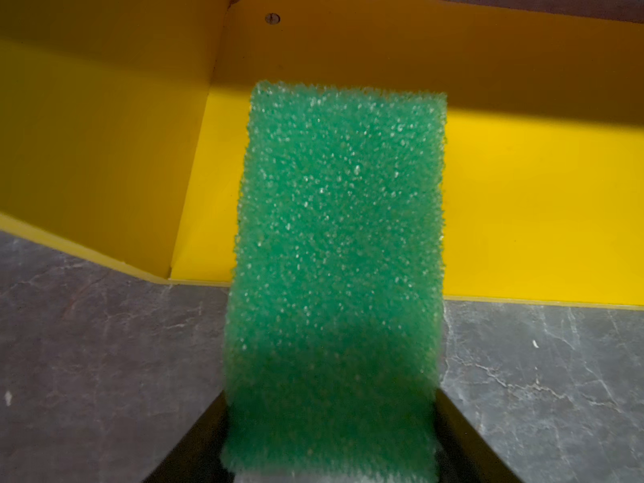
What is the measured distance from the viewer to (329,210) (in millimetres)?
76

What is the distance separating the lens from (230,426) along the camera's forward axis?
0.082 metres

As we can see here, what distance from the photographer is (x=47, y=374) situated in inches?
5.02

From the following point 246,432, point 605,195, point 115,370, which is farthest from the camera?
point 605,195

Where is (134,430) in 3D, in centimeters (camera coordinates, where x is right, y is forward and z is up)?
(-8.1, 12.2, -7.7)

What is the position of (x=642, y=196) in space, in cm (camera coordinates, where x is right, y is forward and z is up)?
(18.6, 15.1, 2.5)

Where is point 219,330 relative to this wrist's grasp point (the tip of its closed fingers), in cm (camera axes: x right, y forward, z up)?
(-5.2, 4.1, 1.0)

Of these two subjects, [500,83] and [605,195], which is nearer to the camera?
[605,195]

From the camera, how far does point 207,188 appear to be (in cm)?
14.3

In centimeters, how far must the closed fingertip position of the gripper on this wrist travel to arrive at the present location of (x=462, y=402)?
7.7

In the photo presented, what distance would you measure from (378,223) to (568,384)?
14.2cm

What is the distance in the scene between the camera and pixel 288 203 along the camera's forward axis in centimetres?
7.7

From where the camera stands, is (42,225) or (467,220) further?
(467,220)

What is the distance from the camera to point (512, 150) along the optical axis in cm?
15.6

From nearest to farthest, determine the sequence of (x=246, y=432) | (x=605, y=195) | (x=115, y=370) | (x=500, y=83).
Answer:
(x=246, y=432)
(x=115, y=370)
(x=605, y=195)
(x=500, y=83)

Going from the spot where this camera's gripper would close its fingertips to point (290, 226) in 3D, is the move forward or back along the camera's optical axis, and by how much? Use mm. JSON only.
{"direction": "back", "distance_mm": 19}

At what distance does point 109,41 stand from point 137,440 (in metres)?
0.144

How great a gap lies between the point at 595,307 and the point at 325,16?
0.228 metres

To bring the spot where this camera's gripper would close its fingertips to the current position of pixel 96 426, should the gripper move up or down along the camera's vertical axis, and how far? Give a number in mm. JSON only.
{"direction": "down", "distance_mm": 25}

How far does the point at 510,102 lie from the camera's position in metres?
0.166

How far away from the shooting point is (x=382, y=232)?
75 mm

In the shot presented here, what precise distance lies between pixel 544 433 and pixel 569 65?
212 millimetres

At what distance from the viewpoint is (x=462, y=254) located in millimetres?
139

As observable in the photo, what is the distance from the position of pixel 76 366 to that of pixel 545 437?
22.1cm

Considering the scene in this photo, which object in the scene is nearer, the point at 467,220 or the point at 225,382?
the point at 225,382

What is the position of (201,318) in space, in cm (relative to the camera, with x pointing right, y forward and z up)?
(-5.9, 13.7, -3.5)

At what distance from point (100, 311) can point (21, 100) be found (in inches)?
4.04
